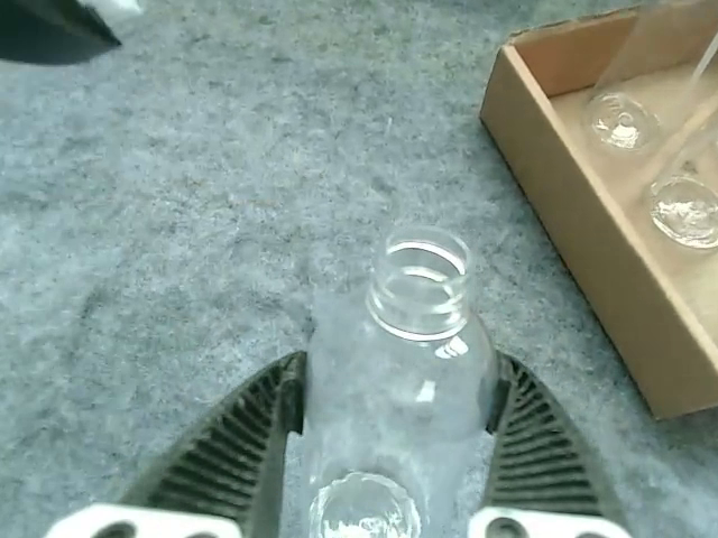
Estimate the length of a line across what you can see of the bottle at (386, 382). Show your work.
Real span ≈ 4.1 cm
Edge pixels: (308, 380), (494, 386)
Span in the image = √((494 - 308)² + (386 - 380)²) = 186 px
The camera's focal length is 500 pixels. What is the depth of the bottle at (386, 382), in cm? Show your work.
Distance from the camera = focal length × real span / span in the image = 500 × 4.1 / 186 = 11.0 cm
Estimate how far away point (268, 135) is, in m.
0.230
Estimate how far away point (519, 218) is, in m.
0.220
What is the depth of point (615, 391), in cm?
19.1
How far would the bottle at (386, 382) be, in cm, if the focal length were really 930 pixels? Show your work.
Distance from the camera = focal length × real span / span in the image = 930 × 4.1 / 186 = 20.5 cm
